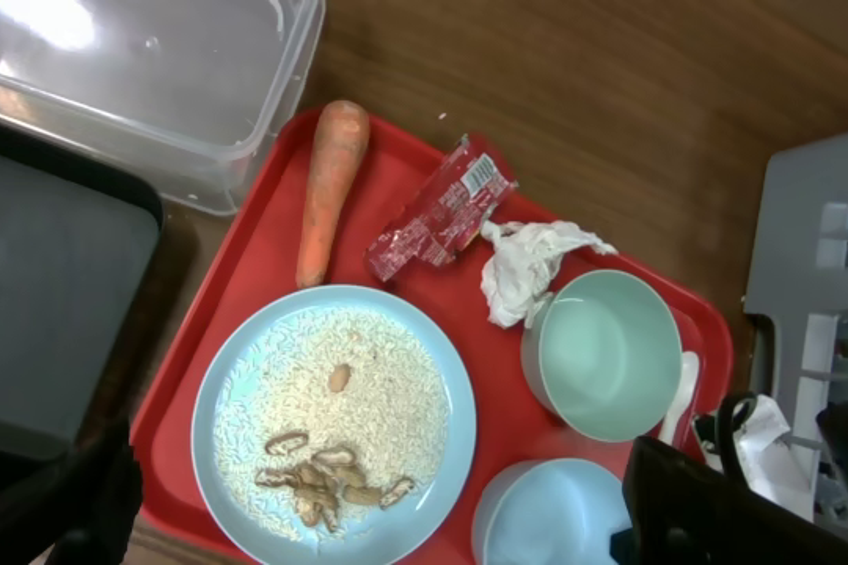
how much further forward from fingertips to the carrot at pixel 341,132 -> 27.0 cm forward.
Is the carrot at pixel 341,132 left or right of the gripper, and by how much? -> Around 2.6 cm to the left.
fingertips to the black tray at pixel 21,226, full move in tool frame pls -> The TCP reaches the black tray at pixel 21,226 after a tool-frame translation of 22.1 cm to the left, 3.2 cm down and 22.2 cm forward.
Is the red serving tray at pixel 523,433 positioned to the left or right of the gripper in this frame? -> Right.
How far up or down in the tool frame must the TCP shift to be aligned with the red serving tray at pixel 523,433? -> The gripper's vertical error to the red serving tray at pixel 523,433, expressed in its own frame, is 19.6 cm down.
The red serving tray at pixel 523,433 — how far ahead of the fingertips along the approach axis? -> Roughly 22.2 cm.
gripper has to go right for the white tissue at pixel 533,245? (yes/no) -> yes
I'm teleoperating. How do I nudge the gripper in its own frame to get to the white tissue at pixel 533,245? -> Measured from the fingertips in gripper coordinates, the white tissue at pixel 533,245 lies 10.8 cm to the right, 6.4 cm down and 27.1 cm forward.
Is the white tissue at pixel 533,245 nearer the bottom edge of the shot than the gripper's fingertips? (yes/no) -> No.
